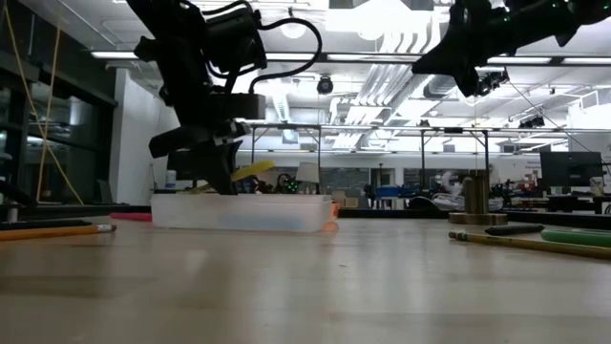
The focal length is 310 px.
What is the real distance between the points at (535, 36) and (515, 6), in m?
0.063
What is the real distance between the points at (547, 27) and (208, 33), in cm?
46.4
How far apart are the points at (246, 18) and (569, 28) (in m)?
0.440
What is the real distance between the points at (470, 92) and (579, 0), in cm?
17.3
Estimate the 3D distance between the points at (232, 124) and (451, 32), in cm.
35.6
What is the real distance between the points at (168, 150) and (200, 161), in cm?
7.1
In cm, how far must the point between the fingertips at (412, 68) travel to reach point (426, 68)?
2.1
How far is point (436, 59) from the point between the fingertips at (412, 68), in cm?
3.9
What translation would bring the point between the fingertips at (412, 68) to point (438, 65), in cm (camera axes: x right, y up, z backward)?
3.2, -0.3, 2.3
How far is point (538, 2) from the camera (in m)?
0.441
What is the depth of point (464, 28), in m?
0.452
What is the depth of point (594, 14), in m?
0.430
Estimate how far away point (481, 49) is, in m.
0.458
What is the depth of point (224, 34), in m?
0.370
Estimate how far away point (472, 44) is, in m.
0.455
